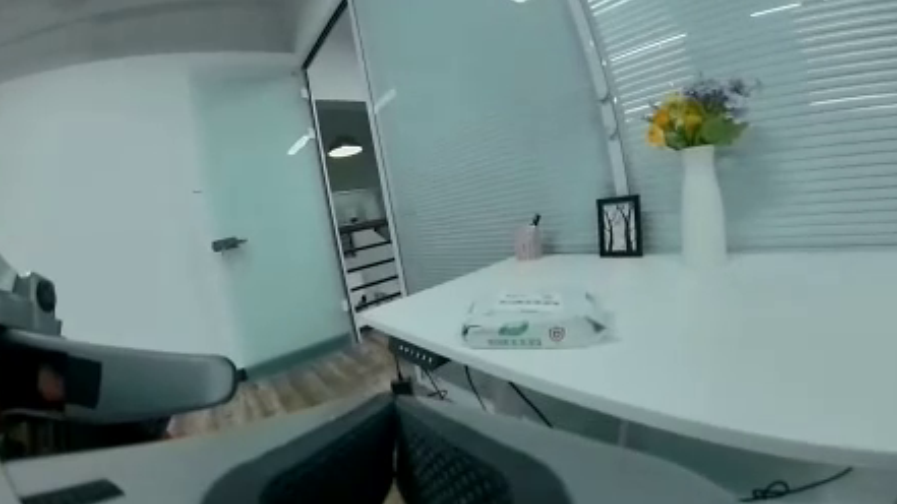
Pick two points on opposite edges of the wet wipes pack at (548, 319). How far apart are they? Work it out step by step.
Actual size: about 18.1 cm
Edge pixels: (466, 319), (607, 319)
Size in the image = 607 - 466 = 141 px
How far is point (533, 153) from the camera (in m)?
0.901
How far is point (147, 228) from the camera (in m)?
1.663
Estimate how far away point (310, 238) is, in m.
2.289
